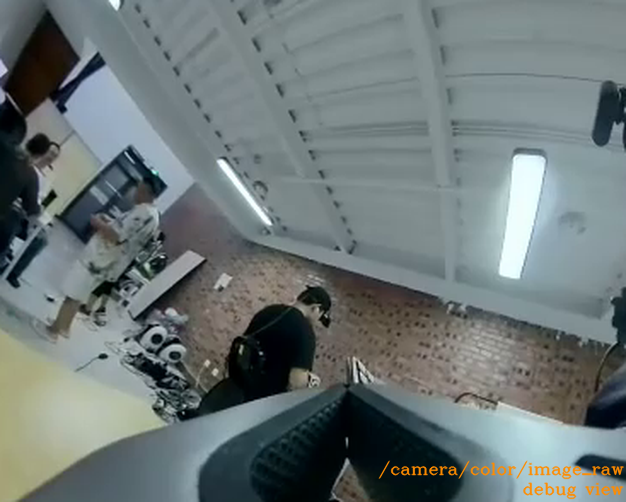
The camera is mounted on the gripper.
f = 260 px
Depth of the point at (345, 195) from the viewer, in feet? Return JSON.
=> {"answer_ft": 9.6}
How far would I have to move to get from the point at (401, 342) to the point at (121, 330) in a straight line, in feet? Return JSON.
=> {"answer_ft": 12.0}
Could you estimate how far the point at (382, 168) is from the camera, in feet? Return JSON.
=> {"answer_ft": 7.5}
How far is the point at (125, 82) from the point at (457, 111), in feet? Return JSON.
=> {"answer_ft": 13.8}
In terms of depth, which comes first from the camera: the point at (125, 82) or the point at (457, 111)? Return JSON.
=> {"answer": "point at (457, 111)"}
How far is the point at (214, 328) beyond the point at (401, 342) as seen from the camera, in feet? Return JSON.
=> {"answer_ft": 4.2}
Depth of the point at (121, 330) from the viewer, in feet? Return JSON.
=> {"answer_ft": 10.2}
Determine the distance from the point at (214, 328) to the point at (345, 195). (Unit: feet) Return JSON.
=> {"answer_ft": 9.0}
